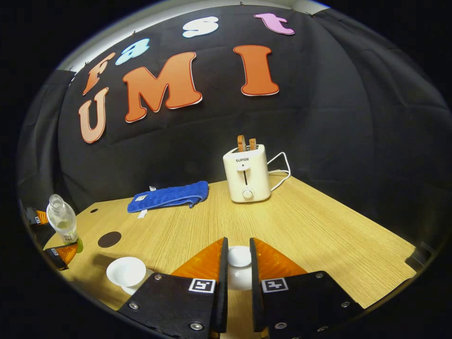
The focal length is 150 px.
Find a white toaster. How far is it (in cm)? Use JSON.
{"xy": [246, 172], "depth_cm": 40.8}
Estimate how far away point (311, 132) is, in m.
0.600
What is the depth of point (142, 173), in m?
0.618
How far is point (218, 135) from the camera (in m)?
0.599
